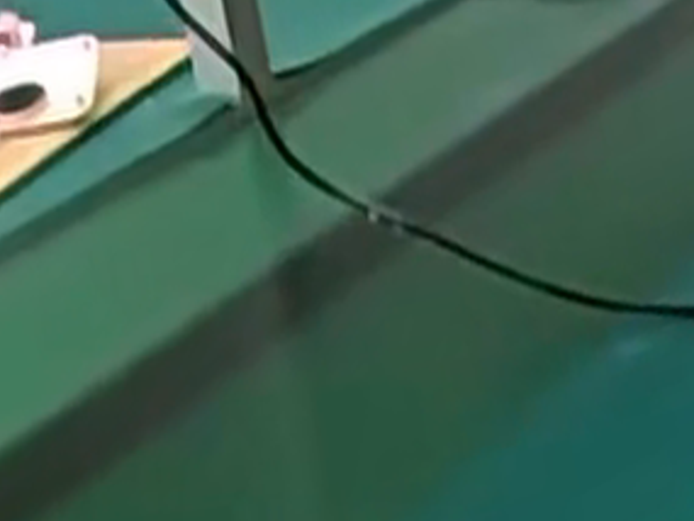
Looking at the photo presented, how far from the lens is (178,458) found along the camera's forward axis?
88.7 cm

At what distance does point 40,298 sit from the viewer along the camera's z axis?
112.0cm

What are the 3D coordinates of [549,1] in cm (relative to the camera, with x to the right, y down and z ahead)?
(15.3, -19.7, 140.7)

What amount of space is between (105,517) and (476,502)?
168 millimetres

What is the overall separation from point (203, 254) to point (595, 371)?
0.39m

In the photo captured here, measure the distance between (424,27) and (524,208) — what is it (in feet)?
0.80

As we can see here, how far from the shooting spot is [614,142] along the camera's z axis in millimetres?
1250

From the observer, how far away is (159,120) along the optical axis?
1240 millimetres

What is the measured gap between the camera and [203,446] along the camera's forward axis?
0.89m

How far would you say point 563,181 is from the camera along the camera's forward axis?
1221 millimetres

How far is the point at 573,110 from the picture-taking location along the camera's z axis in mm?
1187

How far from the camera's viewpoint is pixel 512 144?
1158 mm

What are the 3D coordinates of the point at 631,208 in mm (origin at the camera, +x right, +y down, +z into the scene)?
(205, -38, 1330)

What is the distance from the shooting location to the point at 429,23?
139.7 cm

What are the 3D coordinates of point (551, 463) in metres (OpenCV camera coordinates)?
(0.095, 0.095, 0.865)
